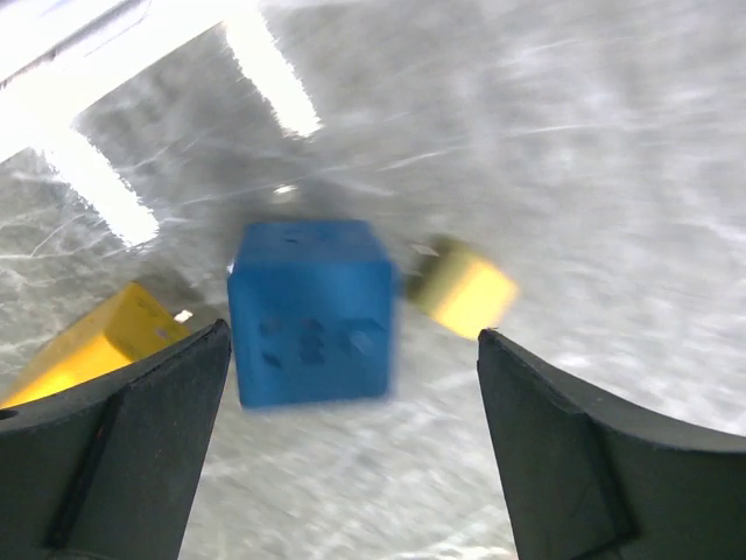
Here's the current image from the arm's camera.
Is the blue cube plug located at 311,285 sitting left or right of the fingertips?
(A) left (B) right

(A)

